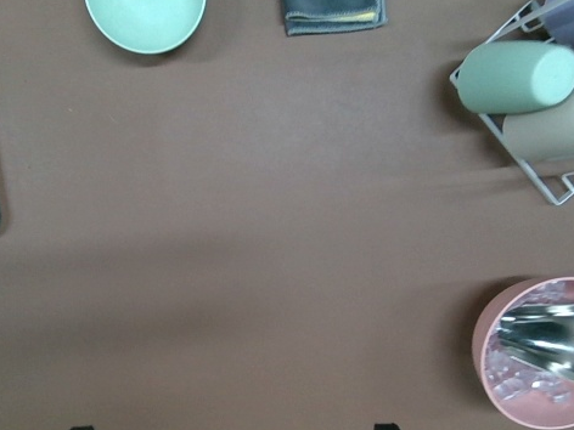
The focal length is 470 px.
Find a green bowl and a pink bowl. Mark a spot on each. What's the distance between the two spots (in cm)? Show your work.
Green bowl: at (145, 9), depth ≈ 55.6 cm
Pink bowl: at (530, 409), depth ≈ 61.2 cm
Difference across the image ≈ 69.8 cm
Depth difference = 61.2 − 55.6 = 5.6 cm
Distance = √(difference across the image² + depth difference²) = √(69.8² + 5.6²) = 70.0 cm
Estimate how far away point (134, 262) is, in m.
0.623
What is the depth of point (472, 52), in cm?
52.6
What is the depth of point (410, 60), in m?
0.583
